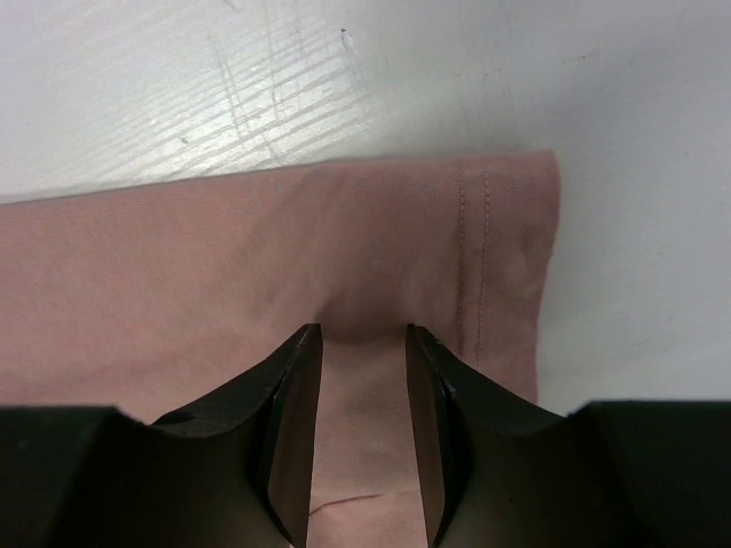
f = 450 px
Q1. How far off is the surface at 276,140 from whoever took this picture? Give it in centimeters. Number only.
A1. 13.3

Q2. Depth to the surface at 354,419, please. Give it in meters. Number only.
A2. 0.169

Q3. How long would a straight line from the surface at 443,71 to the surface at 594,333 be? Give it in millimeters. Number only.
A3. 100

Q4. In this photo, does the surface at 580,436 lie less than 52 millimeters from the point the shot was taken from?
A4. yes

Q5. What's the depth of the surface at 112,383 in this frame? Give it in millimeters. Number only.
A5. 168

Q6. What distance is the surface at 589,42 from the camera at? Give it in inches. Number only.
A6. 4.7

